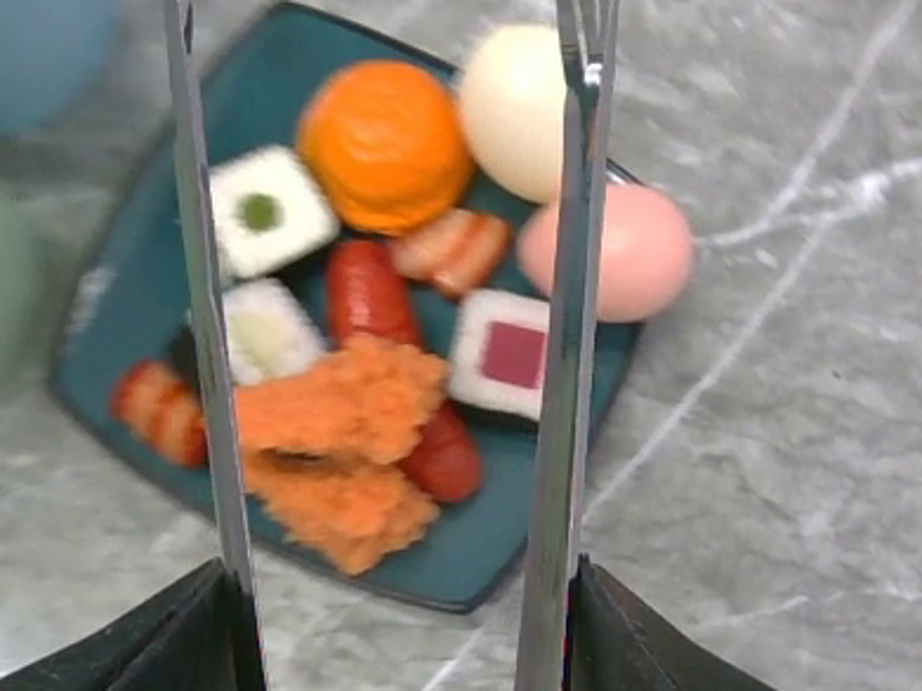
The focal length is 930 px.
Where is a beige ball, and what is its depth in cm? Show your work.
Pixel: (515, 74)
Edges: (511, 24), (511, 192)
Apparent size = 192 − 24 = 168 px
Real size ≈ 5.4 cm
Depth = focal length × real size ÷ apparent size = 930 × 5.4 ÷ 168 = 29.9 cm
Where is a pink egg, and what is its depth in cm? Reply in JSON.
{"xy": [644, 239], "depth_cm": 30.2}
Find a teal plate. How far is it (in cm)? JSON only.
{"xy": [272, 67], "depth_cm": 33.2}
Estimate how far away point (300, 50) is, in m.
0.33
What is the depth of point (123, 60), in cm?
35.0
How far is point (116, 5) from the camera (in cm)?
35.1
